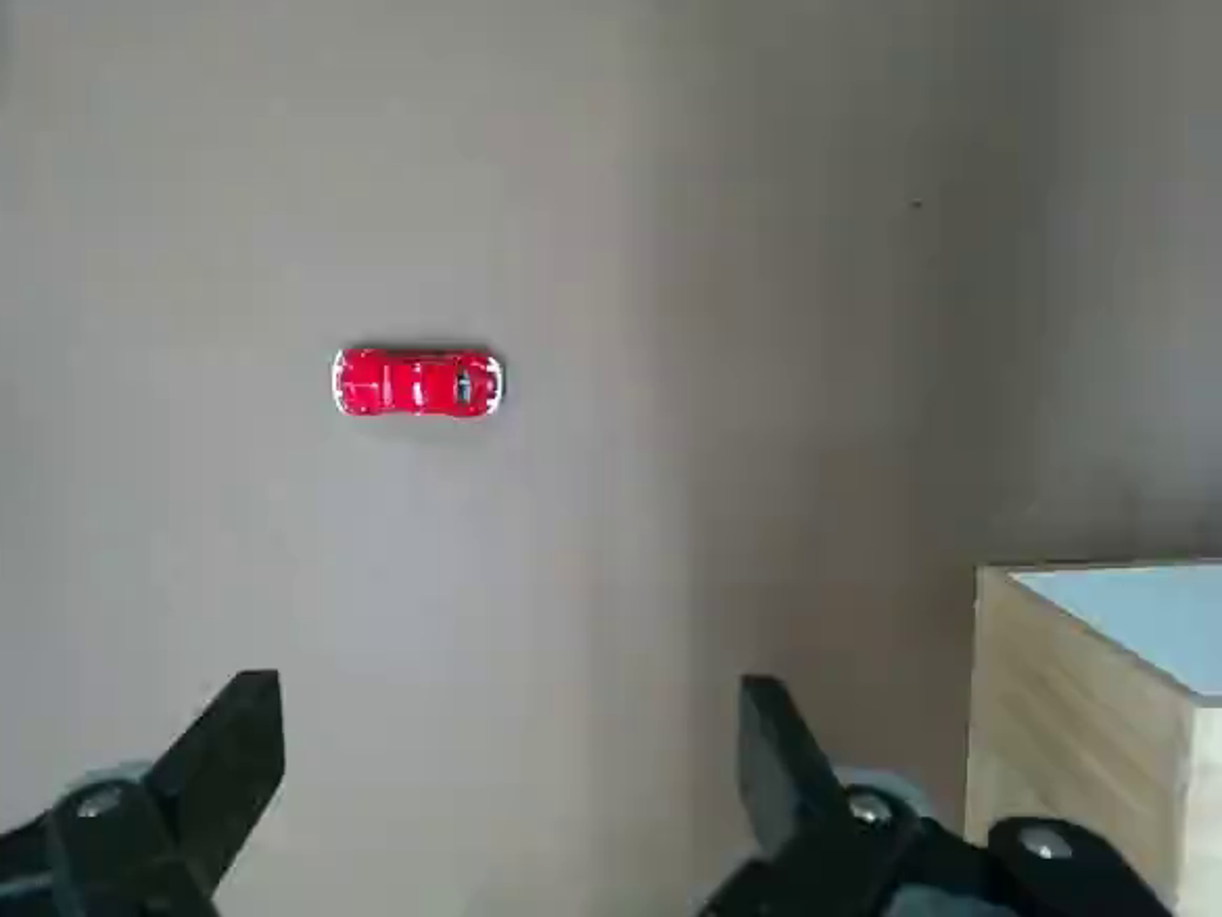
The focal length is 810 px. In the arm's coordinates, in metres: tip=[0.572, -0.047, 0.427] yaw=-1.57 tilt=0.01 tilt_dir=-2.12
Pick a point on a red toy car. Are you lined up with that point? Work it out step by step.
Red toy car: at (374, 383)
Spot straight below the gripper: (550, 419)
Offset right in the picture ≈ -0.120 m
Offset up in the picture ≈ 0.027 m
Picture right, in the arm's axes = (cos(yaw), sin(yaw)) = (cos(-1.57), sin(-1.57)) = (0.001, -1.000)
Picture up, in the arm's axes = (-sin(yaw), cos(yaw)) = (1.000, 0.001)
Move = offset right × picture right + offset up × picture up = -0.120 × (0.001, -1.000) + 0.027 × (1.000, 0.001) = (0.027, 0.120) m
Goal = tip + move = (0.572, -0.047) + (0.027, 0.120) = (0.599, 0.073) m
Length of the move = √(0.027² + 0.120²) = 0.123 m
Lined up (within 0.02 m)? 0.123 ≥ 0.02, so no
